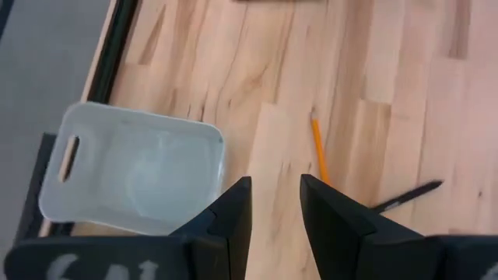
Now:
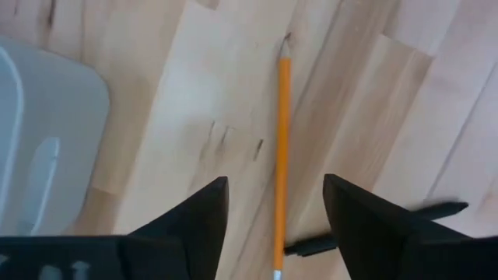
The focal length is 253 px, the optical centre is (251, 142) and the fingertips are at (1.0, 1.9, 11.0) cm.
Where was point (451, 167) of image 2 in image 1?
[425, 160]
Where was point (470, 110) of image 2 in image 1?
[423, 127]
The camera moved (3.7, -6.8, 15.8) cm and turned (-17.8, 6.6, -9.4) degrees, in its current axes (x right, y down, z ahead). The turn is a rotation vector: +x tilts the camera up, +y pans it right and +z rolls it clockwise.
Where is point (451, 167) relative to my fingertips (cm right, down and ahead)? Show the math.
In image 1: (425, 160)
Lens distortion: small
Without the rotation = (425, 160) rotated by (17.8, -6.6, 9.4) degrees = (388, 107)
Disparity in x = 388 - 451 = -63 px
Pixels from centre = 388 - 251 = 137 px
Depth = (focal length * move right - pixels from centre * move ahead) / disparity = (253 * 3.7 - 137 * 15.8) / (-63) = (936.1 - 2164.6) / (-63) = -1228.5 / (-63) = 19.5 cm
Right of the camera ~ 15.7 cm
Down from the camera ~ 2.0 cm
From the fingertips = (right, down, depth) - fingertips = (15.7, 2.0, 19.5) - (1.0, 1.9, 11.0) = (14.7, 0.1, 8.5) cm
Would closing now pinch that exact spot? no
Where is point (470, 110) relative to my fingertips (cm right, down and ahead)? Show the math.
In image 1: (423, 127)
Lens distortion: small
Without the rotation = (423, 127) rotated by (17.8, -6.6, 9.4) degrees = (397, 75)
Disparity in x = 397 - 470 = -73 px
Pixels from centre = 397 - 251 = 146 px
Depth = (focal length * move right - pixels from centre * move ahead) / disparity = (253 * 3.7 - 146 * 15.8) / (-73) = (936.1 - 2306.8) / (-73) = -1370.7 / (-73) = 18.8 cm
Right of the camera ~ 16.5 cm
Down from the camera ~ -2.4 cm
From the fingertips = (right, down, depth) - fingertips = (16.5, -2.4, 18.8) - (1.0, 1.9, 11.0) = (15.5, -4.3, 7.8) cm
Would closing now pinch that exact spot? no
